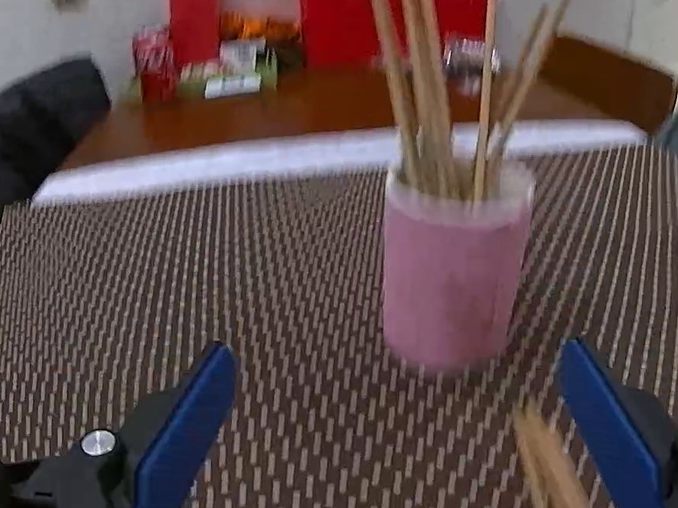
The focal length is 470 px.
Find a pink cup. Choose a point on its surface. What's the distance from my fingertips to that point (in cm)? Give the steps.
Where the fingertips would meet: pixel (394, 343), depth ~ 13.1 cm
Pink cup: pixel (453, 258), depth ~ 22.9 cm
Ahead = object depth - fingertip depth = 22.9 - 13.1 = 9.8 cm
Right of the fingertips ~ 2.8 cm
Down from the fingertips ~ -1.6 cm
Total distance = sqrt(ahead**2 + right**2 + down**2) = sqrt(9.8**2 + 2.8**2 + (-1.6)**2) = 10.3 cm
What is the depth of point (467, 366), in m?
0.27
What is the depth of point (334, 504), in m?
0.19
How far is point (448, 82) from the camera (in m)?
0.84
